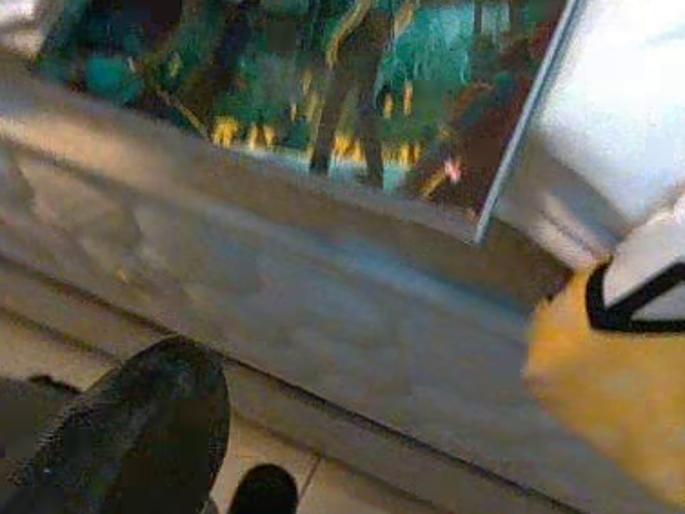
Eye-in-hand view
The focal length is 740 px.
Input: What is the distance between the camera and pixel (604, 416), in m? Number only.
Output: 0.220
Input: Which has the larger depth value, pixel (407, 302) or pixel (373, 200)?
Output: pixel (407, 302)
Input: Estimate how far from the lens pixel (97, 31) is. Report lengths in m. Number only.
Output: 0.242
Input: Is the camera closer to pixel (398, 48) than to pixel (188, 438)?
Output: No
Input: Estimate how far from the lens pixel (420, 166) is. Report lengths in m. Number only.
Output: 0.189
